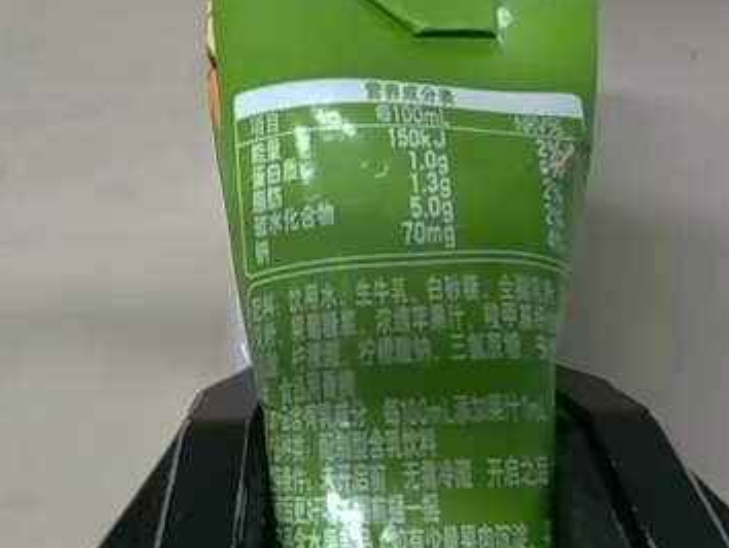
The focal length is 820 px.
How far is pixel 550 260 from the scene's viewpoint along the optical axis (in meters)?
0.073

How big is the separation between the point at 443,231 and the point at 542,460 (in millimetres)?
21

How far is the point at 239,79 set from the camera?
0.074m

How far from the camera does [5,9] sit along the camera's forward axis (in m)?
0.127

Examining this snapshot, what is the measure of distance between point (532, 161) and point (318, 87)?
0.020 meters

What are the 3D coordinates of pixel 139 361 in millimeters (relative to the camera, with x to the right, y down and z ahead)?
(-34, 13, 118)

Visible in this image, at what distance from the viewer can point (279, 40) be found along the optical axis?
0.074 meters

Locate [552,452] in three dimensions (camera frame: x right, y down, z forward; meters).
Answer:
(0.016, 0.016, 0.072)

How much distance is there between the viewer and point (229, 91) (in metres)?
0.074

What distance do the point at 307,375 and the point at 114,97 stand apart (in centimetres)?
7.7

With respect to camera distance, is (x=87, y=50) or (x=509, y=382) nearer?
(x=509, y=382)

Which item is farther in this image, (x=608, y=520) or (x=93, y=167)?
(x=93, y=167)

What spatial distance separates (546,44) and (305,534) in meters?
0.049

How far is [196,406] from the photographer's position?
0.259ft

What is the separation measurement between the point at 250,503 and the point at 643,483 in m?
0.032

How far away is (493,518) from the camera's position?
6.7cm

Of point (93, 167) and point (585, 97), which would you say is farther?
point (93, 167)

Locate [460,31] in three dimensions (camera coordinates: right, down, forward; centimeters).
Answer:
(0.8, -2.2, 7.5)

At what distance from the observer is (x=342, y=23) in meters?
0.074

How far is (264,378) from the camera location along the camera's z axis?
7.2 centimetres

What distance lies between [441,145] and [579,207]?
0.016 meters
